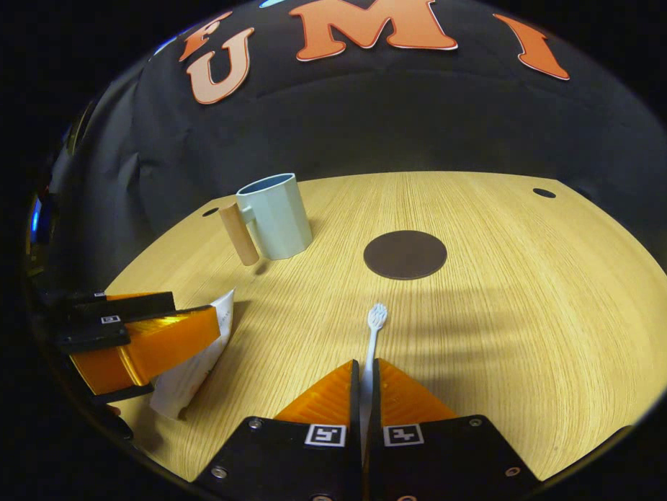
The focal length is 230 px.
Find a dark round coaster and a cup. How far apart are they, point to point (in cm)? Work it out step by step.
Dark round coaster: pixel (403, 254), depth: about 23.4 cm
Cup: pixel (265, 211), depth: about 21.9 cm
Offset in the image plane: about 15.3 cm
Depth offset = 23.4 - 21.9 = 1.5 cm
Total distance = sqrt(offset in the image plane^2 + depth offset^2) = sqrt(15.3^2 + 1.5^2) = 15.4 cm
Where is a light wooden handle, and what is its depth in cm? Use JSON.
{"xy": [233, 222], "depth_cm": 19.7}
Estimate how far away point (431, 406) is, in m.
0.085
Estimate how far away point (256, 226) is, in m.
0.231
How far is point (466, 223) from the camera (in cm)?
26.9
